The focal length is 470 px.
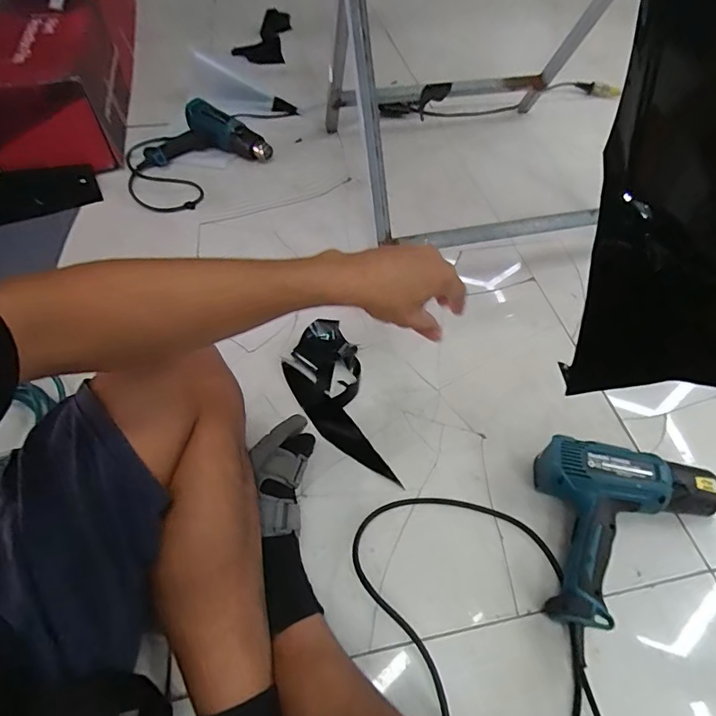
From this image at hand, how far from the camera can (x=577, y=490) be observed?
0.54 metres

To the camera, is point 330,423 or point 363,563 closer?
point 363,563

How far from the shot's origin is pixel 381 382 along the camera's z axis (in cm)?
70.7

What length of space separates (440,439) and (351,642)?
26.1cm

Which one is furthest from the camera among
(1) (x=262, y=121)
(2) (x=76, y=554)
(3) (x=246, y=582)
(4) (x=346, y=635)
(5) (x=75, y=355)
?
(1) (x=262, y=121)

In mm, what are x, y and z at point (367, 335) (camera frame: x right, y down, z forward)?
(16, -37, 764)

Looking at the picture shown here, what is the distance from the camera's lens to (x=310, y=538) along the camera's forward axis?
575 millimetres

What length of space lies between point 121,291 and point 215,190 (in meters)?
0.87

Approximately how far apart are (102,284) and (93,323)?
26mm

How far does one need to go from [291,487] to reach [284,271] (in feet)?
0.91

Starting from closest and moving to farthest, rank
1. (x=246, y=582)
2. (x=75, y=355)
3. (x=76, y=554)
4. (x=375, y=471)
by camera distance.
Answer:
(x=75, y=355) < (x=76, y=554) < (x=246, y=582) < (x=375, y=471)

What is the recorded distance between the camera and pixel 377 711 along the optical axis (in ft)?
1.27

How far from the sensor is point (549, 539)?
568 millimetres

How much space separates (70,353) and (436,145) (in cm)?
105.5

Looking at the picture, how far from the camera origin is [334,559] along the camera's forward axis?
0.56 metres

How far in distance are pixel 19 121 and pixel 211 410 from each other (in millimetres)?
864

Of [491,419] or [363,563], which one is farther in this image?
[491,419]

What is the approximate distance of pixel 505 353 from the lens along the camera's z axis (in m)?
0.74

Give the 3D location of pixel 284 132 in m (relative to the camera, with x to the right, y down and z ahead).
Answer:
(-0.187, -0.578, 1.197)

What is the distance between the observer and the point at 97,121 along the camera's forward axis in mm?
956

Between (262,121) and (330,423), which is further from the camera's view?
(262,121)

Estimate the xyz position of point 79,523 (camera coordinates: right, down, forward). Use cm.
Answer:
(-22.2, 13.1, 39.7)

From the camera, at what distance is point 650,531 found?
56.6 centimetres
